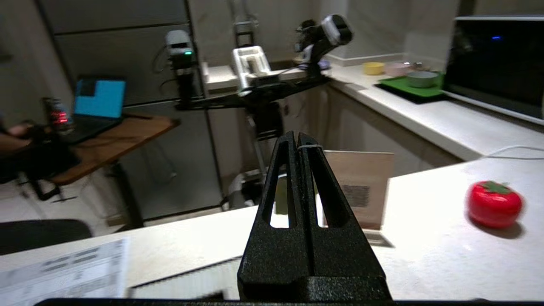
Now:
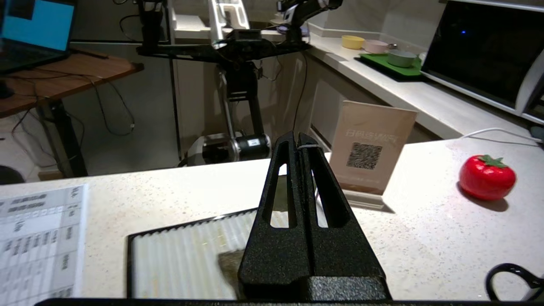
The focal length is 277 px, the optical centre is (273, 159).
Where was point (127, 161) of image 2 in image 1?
[176, 202]
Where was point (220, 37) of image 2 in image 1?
[244, 85]
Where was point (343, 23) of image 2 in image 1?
[364, 50]
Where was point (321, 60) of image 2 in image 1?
[342, 91]
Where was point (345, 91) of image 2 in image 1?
[367, 118]
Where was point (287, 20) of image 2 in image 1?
[306, 59]
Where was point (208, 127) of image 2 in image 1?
[245, 164]
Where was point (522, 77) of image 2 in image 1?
out of view
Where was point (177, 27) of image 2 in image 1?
[209, 80]
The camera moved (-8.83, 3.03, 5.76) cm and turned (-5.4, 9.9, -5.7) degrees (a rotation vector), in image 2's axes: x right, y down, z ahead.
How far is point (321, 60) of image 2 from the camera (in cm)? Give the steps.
Same point in image 1: (342, 91)
Lens distortion: small
Without the rotation = (342, 91) rotated by (5.4, -9.9, 5.7) degrees = (302, 70)
Parallax in x = 302 − 321 = -19 px
Pixels from centre = 302 − 273 = 29 px
Depth = (focal length × move right − pixels from centre × move ahead) / parallax = (277 × (-8.83) − 29 × 5.76) / (-19) = (-2445.91 − 167.04) / (-19) = -2612.95 / (-19) = 137.5 cm
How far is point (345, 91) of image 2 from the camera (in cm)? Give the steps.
Same point in image 1: (367, 118)
Lens distortion: small
Without the rotation = (367, 118) rotated by (5.4, -9.9, 5.7) degrees = (322, 100)
Parallax in x = 322 − 345 = -23 px
Pixels from centre = 322 − 273 = 49 px
Depth = (focal length × move right − pixels from centre × move ahead) / parallax = (277 × (-8.83) − 49 × 5.76) / (-23) = (-2445.91 − 282.24) / (-23) = -2728.15 / (-23) = 118.6 cm
